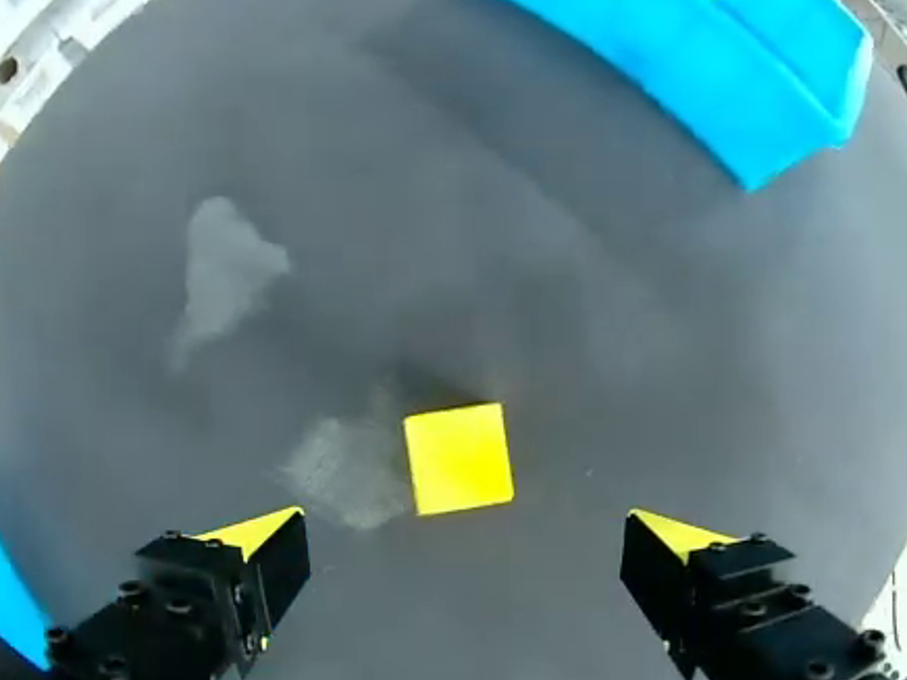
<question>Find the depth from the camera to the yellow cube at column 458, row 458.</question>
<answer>Somewhere near 13.0 cm.</answer>
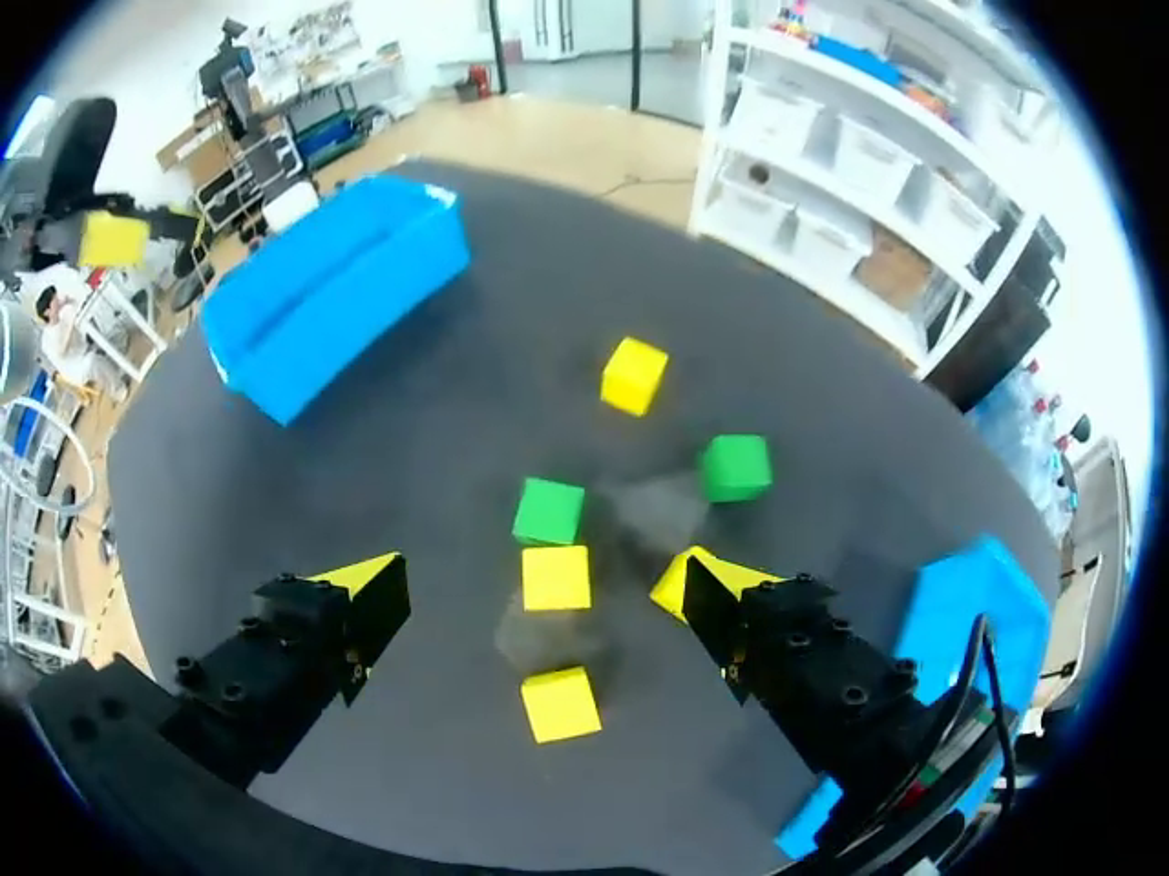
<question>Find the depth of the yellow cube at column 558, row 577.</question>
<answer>Somewhere near 16.7 cm.</answer>
